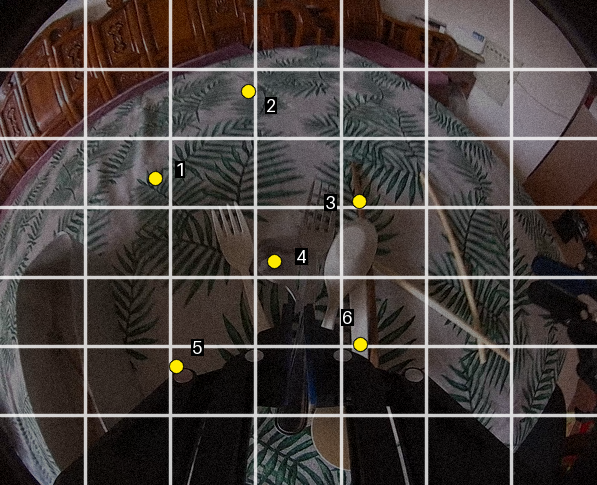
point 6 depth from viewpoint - 127 millimetres
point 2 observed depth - 277 millimetres
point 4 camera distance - 163 millimetres
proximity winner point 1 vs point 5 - point 5
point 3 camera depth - 191 millimetres
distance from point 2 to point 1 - 197 millimetres
